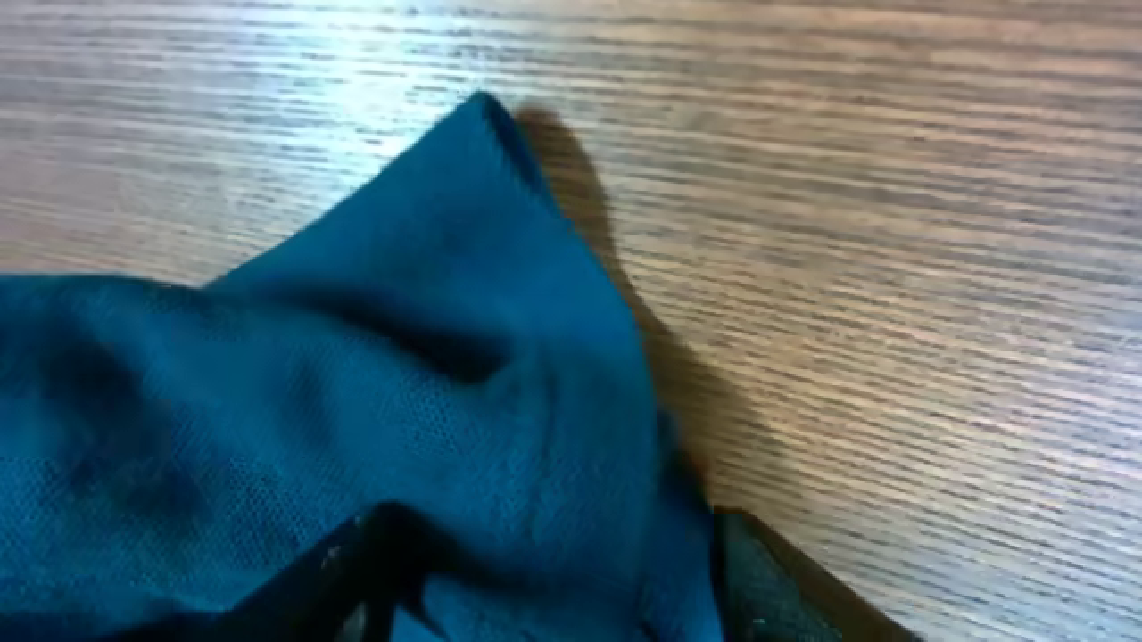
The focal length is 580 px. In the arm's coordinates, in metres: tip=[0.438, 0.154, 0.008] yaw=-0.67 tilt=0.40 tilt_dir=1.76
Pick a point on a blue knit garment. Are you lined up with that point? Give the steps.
Blue knit garment: at (402, 366)
Spot straight below the gripper: (564, 531)
Offset right in the image: about -0.029 m
Offset up in the image: about 0.025 m
Image right, in the arm's axes = (cos(yaw), sin(yaw)) = (cos(-0.67), sin(-0.67)) = (0.784, -0.621)
Image up, in the arm's axes = (-sin(yaw), cos(yaw)) = (0.621, 0.784)
Move = offset right * image right + offset up * image up = -0.029 * (0.784, -0.621) + 0.025 * (0.621, 0.784) = (-0.007, 0.038) m
Goal = tip + move = (0.438, 0.154) + (-0.007, 0.038) = (0.431, 0.192) m
Length of the move = sqrt((-0.007)^2 + 0.038^2) = 0.039 m
Lined up (within 0.02 m)? 0.039 >= 0.02, so no
